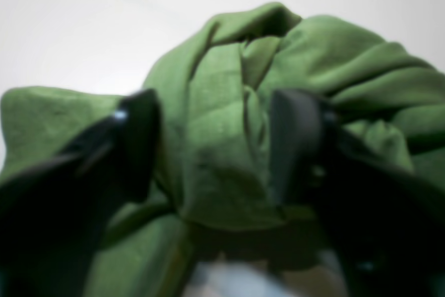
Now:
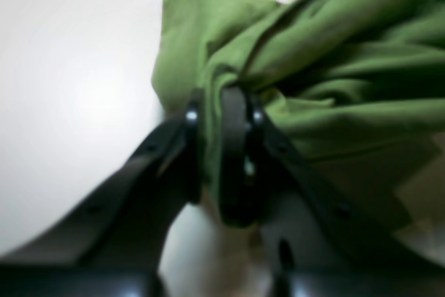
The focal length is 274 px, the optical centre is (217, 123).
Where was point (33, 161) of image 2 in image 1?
out of view
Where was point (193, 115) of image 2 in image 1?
on the gripper
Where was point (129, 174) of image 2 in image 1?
on the gripper
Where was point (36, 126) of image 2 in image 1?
out of view
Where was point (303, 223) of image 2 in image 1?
on the gripper
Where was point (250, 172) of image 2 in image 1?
on the gripper
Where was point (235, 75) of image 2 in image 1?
moved
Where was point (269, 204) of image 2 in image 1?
on the gripper
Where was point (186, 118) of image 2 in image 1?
on the gripper
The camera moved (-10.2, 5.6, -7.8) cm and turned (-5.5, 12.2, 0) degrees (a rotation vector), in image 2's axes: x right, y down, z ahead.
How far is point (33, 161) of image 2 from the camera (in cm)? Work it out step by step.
In image 1: out of view, so can't triangulate
Depth ≈ 16.5 cm
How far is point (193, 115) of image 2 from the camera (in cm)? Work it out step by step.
In image 1: it moves with the camera, so can't triangulate
Depth ≈ 10.0 cm
